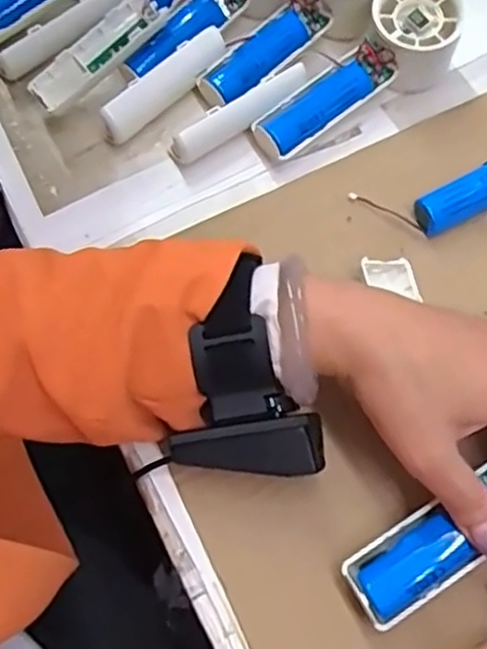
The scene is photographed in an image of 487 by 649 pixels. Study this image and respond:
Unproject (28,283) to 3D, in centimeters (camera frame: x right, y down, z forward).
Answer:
(-9.8, -1.9, 32.1)

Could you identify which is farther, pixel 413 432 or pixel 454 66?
pixel 454 66

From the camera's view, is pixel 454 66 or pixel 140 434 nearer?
pixel 140 434

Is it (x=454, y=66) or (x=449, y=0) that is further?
(x=454, y=66)

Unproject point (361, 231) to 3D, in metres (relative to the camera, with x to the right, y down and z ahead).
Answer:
(0.071, -0.056, 0.414)

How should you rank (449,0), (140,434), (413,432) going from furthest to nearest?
1. (449,0)
2. (140,434)
3. (413,432)

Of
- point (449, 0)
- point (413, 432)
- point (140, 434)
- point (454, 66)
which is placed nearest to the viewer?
point (413, 432)

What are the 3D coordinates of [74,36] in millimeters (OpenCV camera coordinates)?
(-110, -187, 437)

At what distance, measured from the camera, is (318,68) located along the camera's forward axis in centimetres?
43.3

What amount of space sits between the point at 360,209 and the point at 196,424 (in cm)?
16.7

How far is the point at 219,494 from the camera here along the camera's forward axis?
0.37m

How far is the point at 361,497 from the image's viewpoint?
36.8 cm

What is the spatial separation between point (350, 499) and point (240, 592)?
2.72 inches

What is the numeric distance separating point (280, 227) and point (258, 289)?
0.11m

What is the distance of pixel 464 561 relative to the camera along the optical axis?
0.33 metres

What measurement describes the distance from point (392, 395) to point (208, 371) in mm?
83

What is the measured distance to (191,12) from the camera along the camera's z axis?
17.24 inches

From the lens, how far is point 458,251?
0.41 metres

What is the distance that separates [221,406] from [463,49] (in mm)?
300

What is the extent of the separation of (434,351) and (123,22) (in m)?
0.28

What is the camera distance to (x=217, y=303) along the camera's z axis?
1.029ft

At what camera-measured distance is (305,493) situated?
36.6cm

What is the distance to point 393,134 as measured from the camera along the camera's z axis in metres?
0.44
